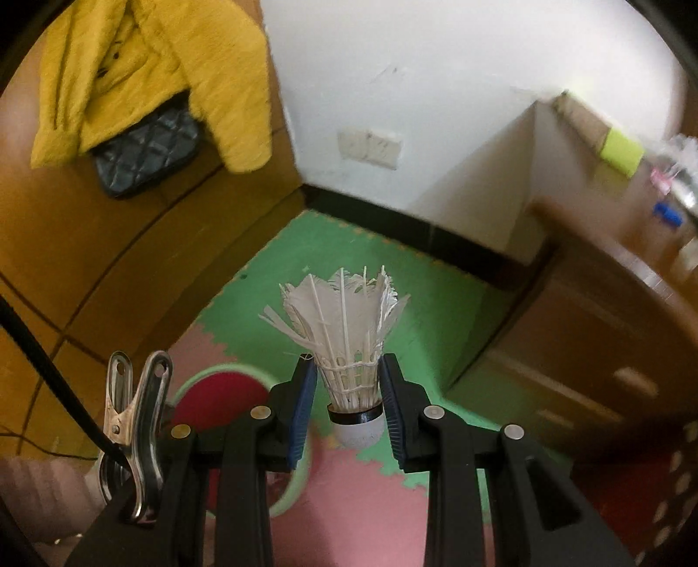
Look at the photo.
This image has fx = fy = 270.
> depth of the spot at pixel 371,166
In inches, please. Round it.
25
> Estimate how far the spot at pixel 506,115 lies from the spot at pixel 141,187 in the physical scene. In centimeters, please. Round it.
67
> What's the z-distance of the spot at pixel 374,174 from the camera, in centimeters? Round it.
66
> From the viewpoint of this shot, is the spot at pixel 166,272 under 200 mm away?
no
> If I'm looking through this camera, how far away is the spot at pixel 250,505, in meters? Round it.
0.04
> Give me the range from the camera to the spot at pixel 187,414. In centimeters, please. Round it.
37
